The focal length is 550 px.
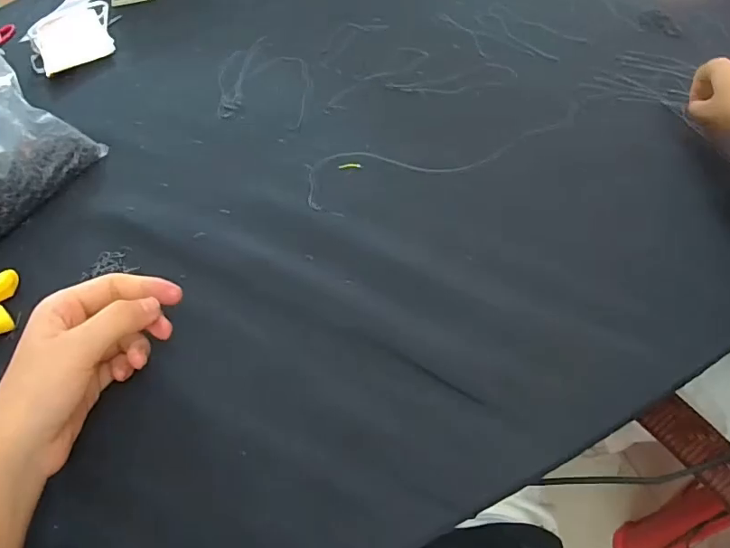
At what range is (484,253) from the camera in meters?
0.343

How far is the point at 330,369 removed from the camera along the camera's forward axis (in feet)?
0.949

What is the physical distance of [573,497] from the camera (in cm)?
94.3

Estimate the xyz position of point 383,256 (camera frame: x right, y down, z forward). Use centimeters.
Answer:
(1.2, -1.1, 34.2)

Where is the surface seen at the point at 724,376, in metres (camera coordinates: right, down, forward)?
(0.444, 0.116, 0.571)

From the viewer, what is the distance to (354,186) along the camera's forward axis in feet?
1.284

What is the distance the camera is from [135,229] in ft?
1.228

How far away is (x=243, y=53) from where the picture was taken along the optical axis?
0.545 metres

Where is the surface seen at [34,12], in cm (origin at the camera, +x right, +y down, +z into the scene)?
(-58.8, -47.8, 77.0)

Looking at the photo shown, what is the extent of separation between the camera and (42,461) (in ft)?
0.745

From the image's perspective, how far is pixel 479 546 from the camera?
1.259 ft

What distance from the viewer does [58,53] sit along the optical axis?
57.9 centimetres
